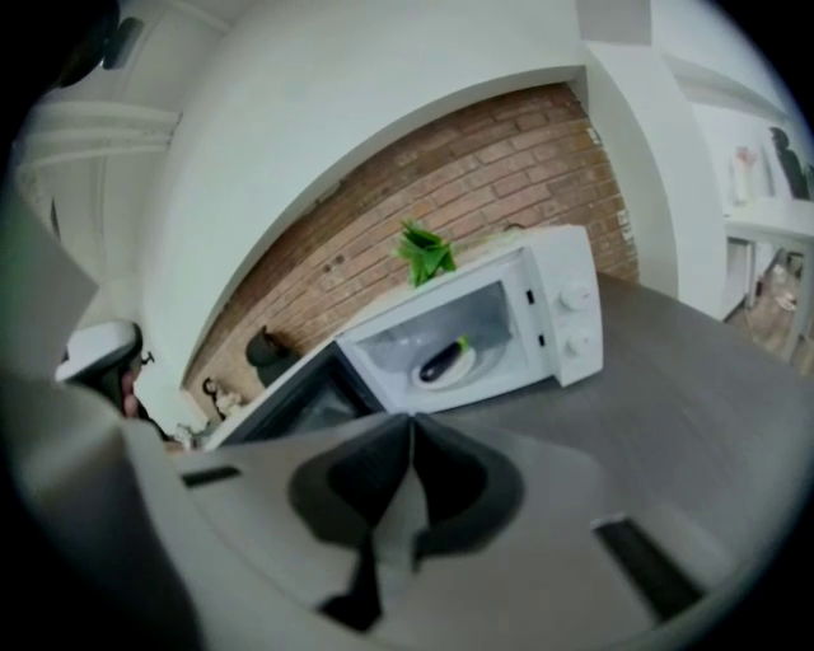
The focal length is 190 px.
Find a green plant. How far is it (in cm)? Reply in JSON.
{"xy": [425, 253], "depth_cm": 31.1}
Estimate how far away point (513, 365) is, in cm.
33.0
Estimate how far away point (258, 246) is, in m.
0.600
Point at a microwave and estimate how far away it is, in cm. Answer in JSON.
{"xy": [571, 318], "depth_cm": 21.6}
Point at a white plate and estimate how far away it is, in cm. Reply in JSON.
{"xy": [454, 373], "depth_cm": 39.4}
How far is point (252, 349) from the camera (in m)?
0.811
